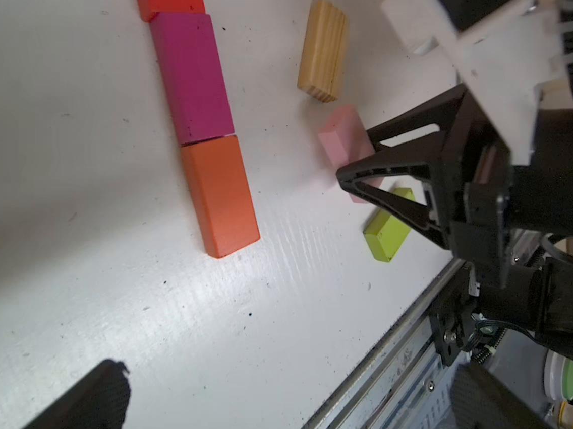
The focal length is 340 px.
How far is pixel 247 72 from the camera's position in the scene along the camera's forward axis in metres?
0.204

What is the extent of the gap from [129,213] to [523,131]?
192mm

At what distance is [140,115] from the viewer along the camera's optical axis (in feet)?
0.555

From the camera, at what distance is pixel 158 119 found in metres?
0.175

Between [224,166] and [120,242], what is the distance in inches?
2.46

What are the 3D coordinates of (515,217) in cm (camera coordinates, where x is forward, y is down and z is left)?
(17.4, 0.1, -11.8)

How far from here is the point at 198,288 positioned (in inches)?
7.70

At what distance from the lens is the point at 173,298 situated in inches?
7.35

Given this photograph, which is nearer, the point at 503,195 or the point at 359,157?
the point at 503,195

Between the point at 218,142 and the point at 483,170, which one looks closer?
the point at 483,170

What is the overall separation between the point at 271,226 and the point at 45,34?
0.148 m

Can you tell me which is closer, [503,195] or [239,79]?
[503,195]

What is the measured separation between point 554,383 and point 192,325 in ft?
2.210

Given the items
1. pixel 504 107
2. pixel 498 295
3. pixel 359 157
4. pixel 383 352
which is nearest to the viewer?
pixel 504 107

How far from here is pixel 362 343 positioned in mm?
289

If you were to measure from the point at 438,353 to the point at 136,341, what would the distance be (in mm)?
307

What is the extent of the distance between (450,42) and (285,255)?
0.495 feet

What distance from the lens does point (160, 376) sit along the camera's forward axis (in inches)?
7.31

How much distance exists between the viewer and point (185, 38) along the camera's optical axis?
0.545 ft

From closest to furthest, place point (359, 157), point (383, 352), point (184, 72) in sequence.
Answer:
1. point (184, 72)
2. point (359, 157)
3. point (383, 352)

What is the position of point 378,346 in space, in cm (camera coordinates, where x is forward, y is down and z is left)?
(30.6, 10.8, -8.1)

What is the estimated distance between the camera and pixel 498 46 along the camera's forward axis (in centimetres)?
12.8

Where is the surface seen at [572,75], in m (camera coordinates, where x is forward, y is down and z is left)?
(0.131, -0.053, -0.116)
